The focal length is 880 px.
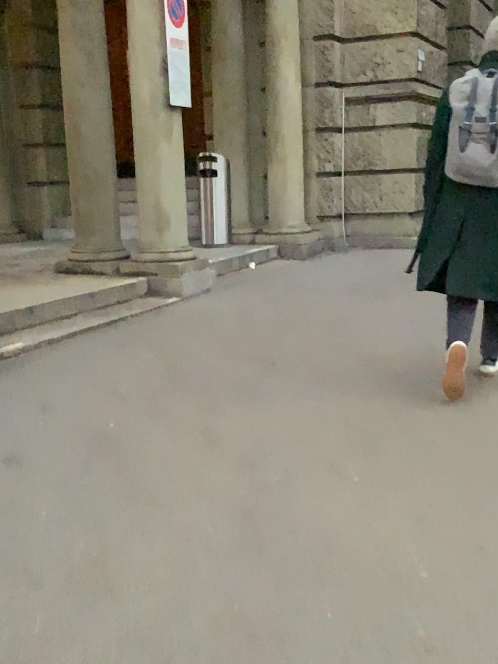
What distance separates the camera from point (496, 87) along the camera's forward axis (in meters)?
4.10

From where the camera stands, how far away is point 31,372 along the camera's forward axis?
4828 mm

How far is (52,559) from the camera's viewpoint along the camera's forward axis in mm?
2643

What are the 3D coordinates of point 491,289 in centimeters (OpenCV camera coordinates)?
(118, -20, 428)

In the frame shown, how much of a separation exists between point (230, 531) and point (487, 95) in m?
2.44

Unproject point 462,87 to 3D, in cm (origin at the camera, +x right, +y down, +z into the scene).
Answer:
(100, -114, 413)

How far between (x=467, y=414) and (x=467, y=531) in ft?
4.19

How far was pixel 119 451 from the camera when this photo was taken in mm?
3581

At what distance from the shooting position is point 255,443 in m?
3.66

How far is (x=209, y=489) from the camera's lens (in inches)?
125

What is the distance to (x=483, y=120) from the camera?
13.5 ft

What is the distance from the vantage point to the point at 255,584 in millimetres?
2475

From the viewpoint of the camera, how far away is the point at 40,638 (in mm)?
2204

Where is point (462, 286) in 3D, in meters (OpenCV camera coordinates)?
(1.02, -0.22, 4.22)
